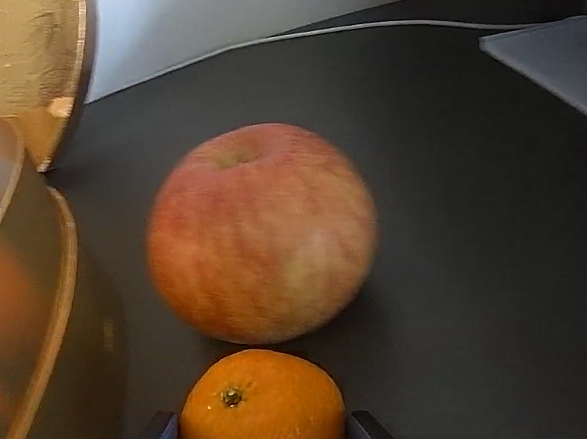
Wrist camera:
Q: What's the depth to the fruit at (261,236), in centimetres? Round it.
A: Close to 17 centimetres.
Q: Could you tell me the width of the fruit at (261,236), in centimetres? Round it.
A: 8 centimetres, roughly.
